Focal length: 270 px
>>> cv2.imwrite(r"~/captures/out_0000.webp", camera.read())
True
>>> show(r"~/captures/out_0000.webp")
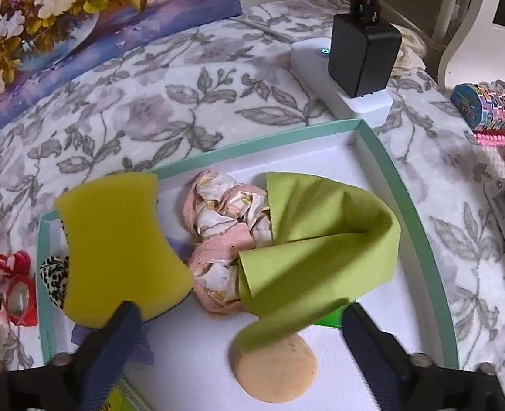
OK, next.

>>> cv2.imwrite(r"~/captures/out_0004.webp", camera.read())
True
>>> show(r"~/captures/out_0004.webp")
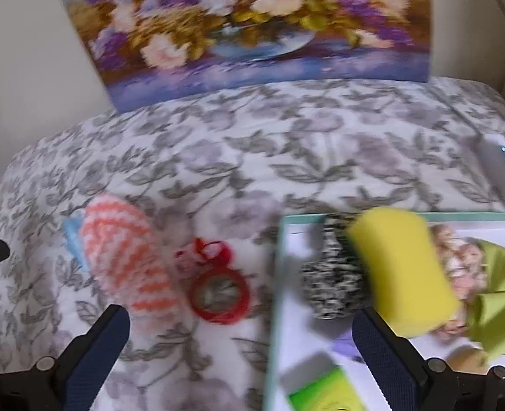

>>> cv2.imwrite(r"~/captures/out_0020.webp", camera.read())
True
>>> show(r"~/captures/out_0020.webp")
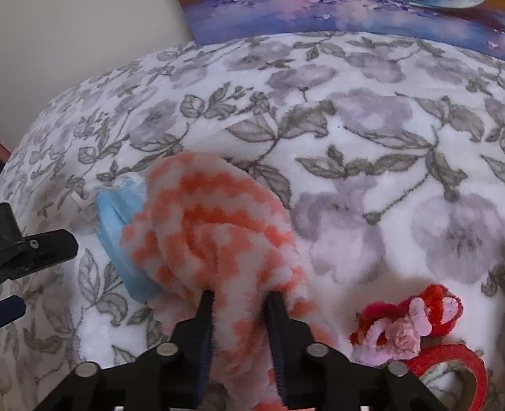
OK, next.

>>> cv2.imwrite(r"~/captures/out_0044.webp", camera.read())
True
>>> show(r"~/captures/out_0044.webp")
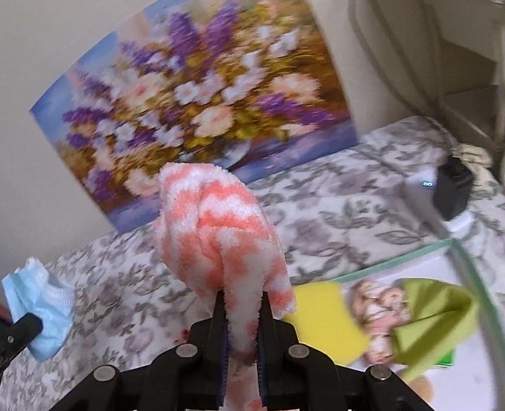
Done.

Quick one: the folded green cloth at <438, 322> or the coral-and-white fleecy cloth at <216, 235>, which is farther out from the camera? The folded green cloth.
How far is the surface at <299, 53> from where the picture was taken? ~40.0 cm.
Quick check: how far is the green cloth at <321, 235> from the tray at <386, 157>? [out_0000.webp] ~8.3 cm.
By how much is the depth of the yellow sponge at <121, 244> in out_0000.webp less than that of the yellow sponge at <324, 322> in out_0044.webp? 9.6 cm.
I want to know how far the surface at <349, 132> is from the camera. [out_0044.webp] ~47.8 cm.
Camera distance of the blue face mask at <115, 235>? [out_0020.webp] ~15.3 cm.
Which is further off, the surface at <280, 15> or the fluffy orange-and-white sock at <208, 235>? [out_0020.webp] The surface at <280, 15>.
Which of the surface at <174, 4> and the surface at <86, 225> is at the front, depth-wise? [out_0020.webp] The surface at <86, 225>.
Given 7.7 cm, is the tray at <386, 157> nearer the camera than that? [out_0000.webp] No.
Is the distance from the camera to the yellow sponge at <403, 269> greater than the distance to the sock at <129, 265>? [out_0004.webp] No.
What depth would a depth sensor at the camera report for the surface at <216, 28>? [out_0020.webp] ~31.2 cm.
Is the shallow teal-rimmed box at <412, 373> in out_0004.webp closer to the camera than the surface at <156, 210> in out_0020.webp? Yes.
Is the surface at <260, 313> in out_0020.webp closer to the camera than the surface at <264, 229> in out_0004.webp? Yes.
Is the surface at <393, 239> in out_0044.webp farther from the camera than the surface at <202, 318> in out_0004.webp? Yes.
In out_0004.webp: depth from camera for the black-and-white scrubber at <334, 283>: ~19.0 cm.
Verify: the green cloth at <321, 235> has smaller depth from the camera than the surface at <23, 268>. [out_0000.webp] Yes.
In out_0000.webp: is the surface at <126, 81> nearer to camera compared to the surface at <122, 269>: No.
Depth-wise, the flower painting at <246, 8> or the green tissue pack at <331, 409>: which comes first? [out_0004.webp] The green tissue pack.
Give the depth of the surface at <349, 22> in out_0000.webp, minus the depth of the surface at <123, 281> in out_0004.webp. -8.6 cm.
